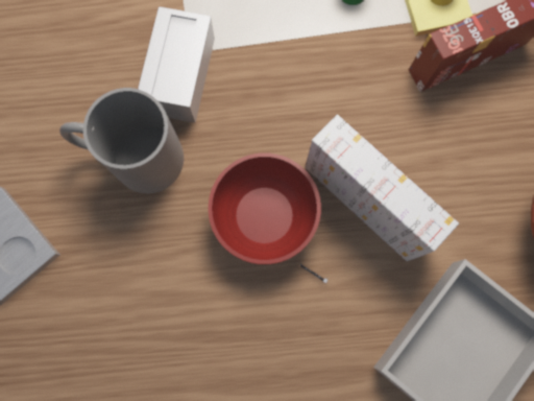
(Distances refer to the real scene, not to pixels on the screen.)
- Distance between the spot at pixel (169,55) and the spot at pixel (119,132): 96 mm
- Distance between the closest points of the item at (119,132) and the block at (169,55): 12 mm
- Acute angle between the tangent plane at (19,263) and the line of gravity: 90°
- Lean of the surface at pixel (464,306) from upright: 90°
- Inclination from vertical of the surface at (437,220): 90°
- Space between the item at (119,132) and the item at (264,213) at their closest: 47 mm
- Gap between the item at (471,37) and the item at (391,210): 119 mm
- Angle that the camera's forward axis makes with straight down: 11°
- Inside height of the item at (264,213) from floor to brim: 46 mm
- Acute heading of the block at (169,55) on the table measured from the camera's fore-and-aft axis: 9°
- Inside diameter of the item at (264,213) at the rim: 104 mm
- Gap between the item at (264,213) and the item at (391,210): 14 mm
